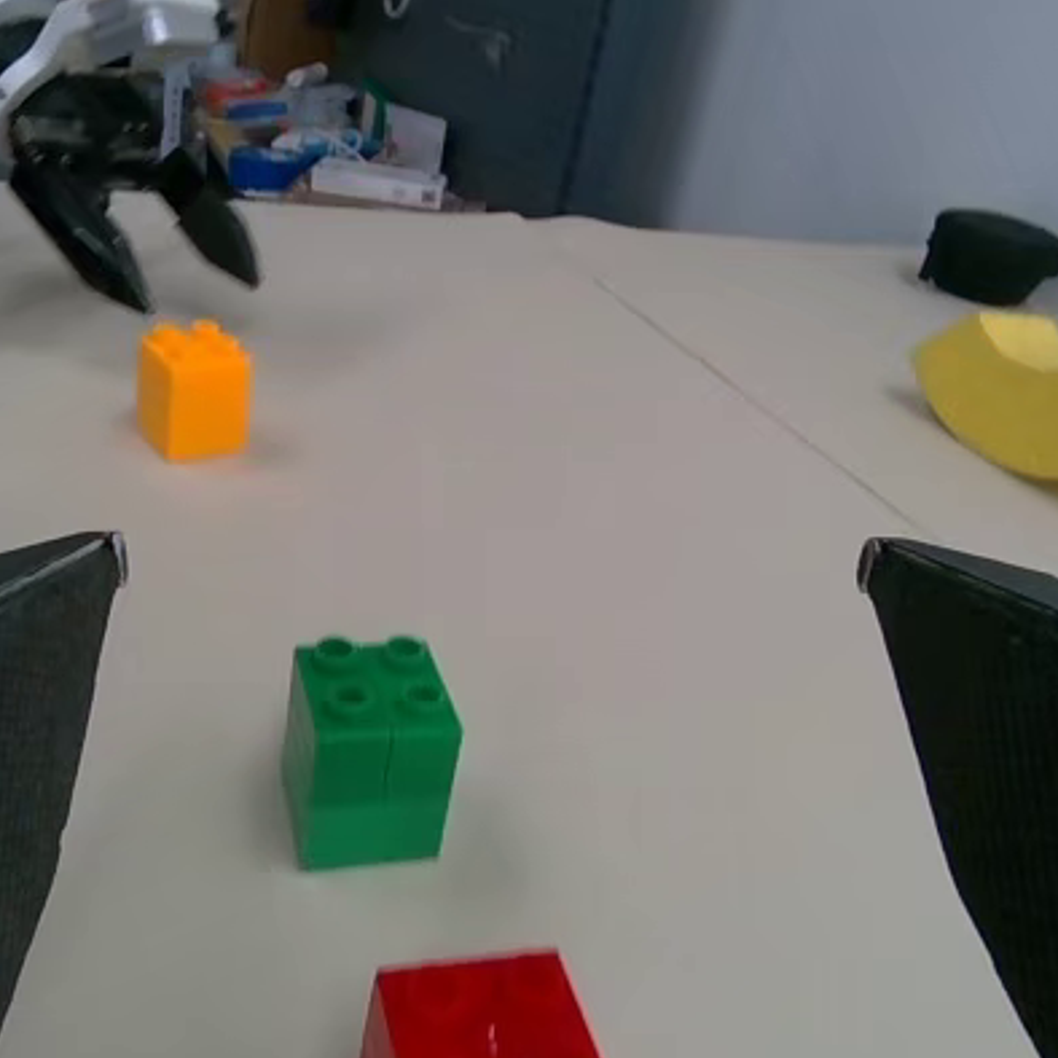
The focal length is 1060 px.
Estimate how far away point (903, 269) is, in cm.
85.1
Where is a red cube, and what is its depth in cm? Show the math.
Pixel: (482, 1053)
Opposite edges: (363, 1040), (594, 1040)
Size in the image = 594 - 363 = 231 px
Actual size ≈ 3.5 cm
Distance = focal length · actual size / size in the image = 1060 · 3.5 / 231 = 16.1 cm
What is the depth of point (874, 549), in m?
0.10
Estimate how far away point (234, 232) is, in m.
0.47
